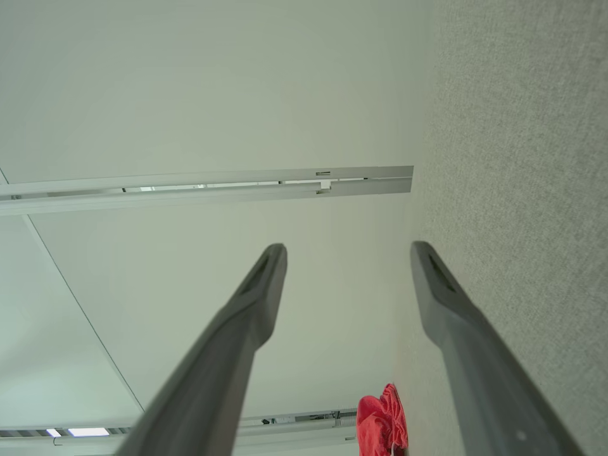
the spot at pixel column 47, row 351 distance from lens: 109.1cm.
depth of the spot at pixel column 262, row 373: 115.9cm.
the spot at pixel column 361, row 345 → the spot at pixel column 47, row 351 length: 105.0cm.
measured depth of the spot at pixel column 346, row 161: 76.3cm.
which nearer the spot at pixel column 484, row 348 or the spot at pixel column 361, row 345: The spot at pixel column 484, row 348.
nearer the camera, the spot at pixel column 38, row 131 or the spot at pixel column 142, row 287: The spot at pixel column 38, row 131.
